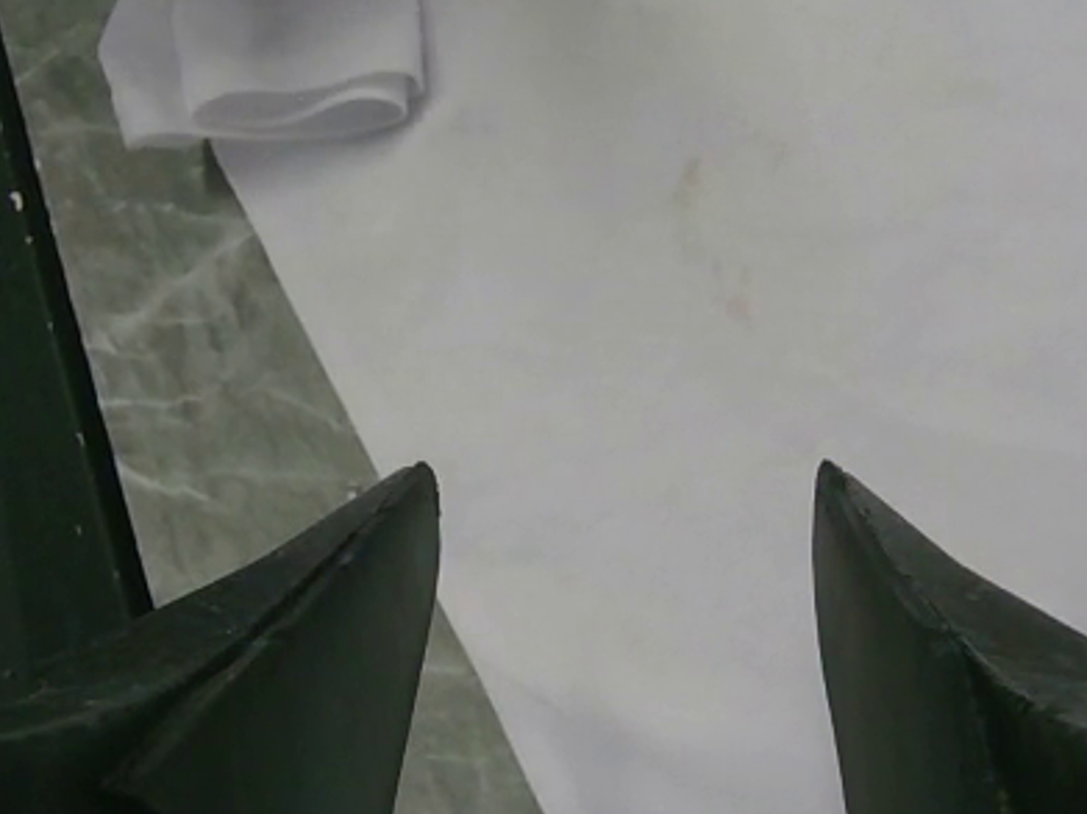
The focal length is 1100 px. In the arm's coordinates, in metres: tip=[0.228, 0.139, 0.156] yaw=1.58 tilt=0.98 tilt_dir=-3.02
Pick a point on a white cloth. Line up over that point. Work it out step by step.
White cloth: pixel (910, 115)
Where the gripper would land: (737, 482)
Error right in the image ≈ 0.047 m
Error up in the image ≈ 0.098 m
Image right, in the arm's axes = (cos(yaw), sin(yaw)) = (cos(1.58), sin(1.58)) = (-0.009, 1.000)
Image up, in the arm's axes = (-sin(yaw), cos(yaw)) = (-1.000, -0.009)
Move = error right × image right + error up × image up = 0.047 × (-0.009, 1.000) + 0.098 × (-1.000, -0.009) = (-0.098, 0.046) m
Target = tip + move = (0.228, 0.139) + (-0.098, 0.046) = (0.130, 0.185) m
Distance to move = √((-0.098)² + 0.046²) = 0.108 m
Lined up before the move (within 0.02 m)? 0.108 ≥ 0.02, so no
